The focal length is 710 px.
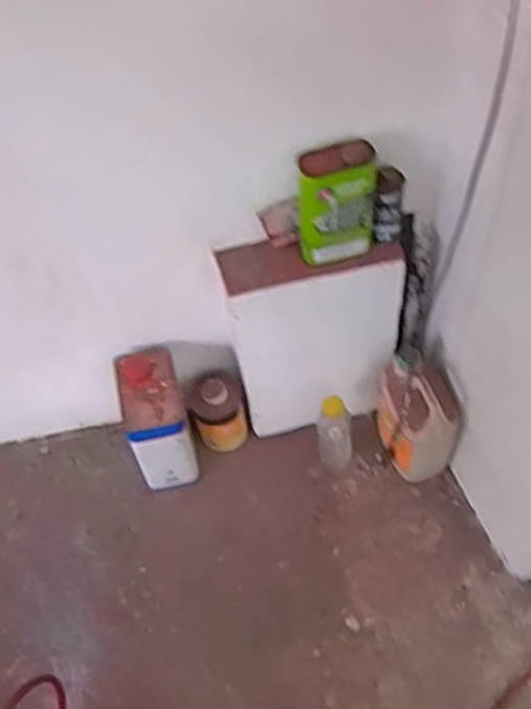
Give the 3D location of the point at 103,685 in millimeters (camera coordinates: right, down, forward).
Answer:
(-290, 601, 1246)

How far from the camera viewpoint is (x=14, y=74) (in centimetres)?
113.7

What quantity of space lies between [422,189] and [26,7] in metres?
0.646

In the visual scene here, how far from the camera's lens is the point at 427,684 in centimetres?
119.2

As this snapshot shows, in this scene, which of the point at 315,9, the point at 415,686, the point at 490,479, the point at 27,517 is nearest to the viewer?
the point at 315,9

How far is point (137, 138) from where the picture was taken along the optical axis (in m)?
1.241

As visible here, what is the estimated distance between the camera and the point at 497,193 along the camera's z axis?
981 mm

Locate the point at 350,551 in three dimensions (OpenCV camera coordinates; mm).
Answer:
(170, 393, 1358)

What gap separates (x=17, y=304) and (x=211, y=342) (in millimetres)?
364

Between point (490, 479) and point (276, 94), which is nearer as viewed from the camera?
point (276, 94)

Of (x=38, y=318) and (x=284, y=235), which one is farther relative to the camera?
(x=38, y=318)

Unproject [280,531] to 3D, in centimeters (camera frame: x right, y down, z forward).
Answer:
(3.1, 35.6, 137.7)

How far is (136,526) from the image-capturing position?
142.5cm

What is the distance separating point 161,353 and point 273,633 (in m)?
0.557

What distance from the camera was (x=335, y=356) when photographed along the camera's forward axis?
4.474 feet

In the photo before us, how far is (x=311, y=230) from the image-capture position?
3.663 ft

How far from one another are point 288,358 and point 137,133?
462 millimetres

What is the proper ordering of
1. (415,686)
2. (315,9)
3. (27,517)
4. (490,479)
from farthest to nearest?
(27,517), (490,479), (415,686), (315,9)

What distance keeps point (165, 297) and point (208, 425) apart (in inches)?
10.53

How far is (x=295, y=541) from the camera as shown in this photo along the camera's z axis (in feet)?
4.474

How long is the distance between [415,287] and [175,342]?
484 mm

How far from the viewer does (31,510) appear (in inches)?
58.01

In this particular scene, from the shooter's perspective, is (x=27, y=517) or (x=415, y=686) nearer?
(x=415, y=686)
